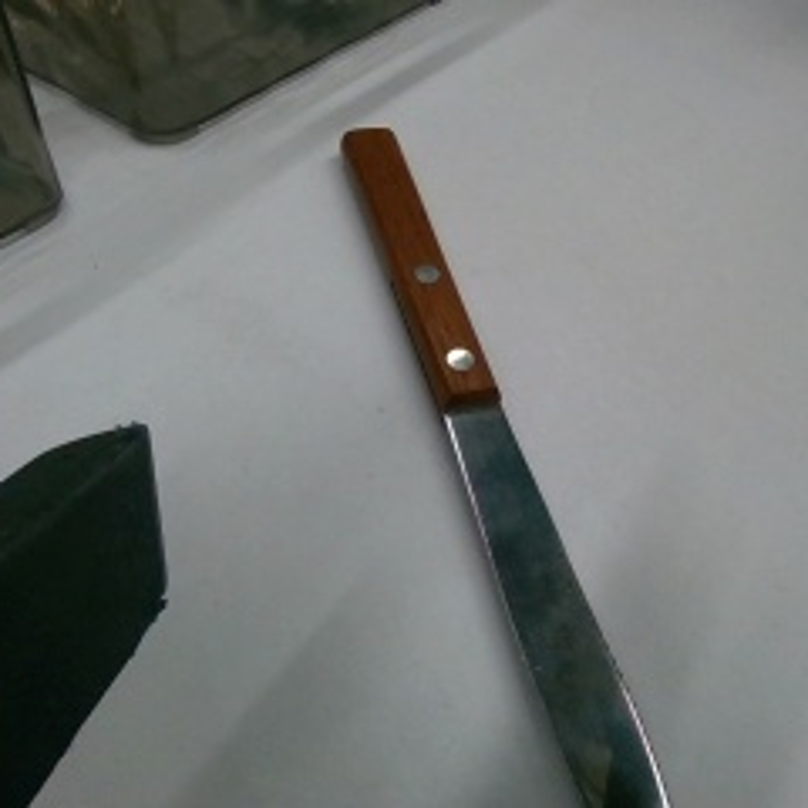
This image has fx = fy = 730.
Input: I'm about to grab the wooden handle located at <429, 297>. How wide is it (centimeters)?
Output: 1.4 cm
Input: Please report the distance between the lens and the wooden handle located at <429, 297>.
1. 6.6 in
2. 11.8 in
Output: 1
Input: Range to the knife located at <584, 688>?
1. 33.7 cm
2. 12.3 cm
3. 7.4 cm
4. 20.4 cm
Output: 2
